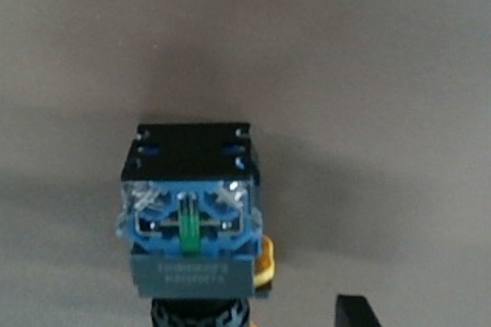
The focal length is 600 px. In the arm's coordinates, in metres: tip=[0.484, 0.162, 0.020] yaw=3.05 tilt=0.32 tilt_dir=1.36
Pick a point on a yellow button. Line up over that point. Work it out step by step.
Yellow button: at (191, 257)
Going straight down, the gripper lands at: (166, 302)
Gap right in the image ≈ 0.007 m
Gap up in the image ≈ 0.021 m
Image right, in the arm's axes = (cos(yaw), sin(yaw)) = (cos(3.05), sin(3.05)) = (-0.996, 0.091)
Image up, in the arm's axes = (-sin(yaw), cos(yaw)) = (-0.091, -0.996)
Move = gap right * image right + gap up * image up = 0.007 * (-0.996, 0.091) + 0.021 * (-0.091, -0.996) = (-0.009, -0.020) m
Goal = tip + move = (0.484, 0.162) + (-0.009, -0.020) = (0.475, 0.142) m
Distance to move = sqrt((-0.009)^2 + (-0.020)^2) = 0.022 m
Already lined up (within 0.02 m)? 0.022 >= 0.02, so no
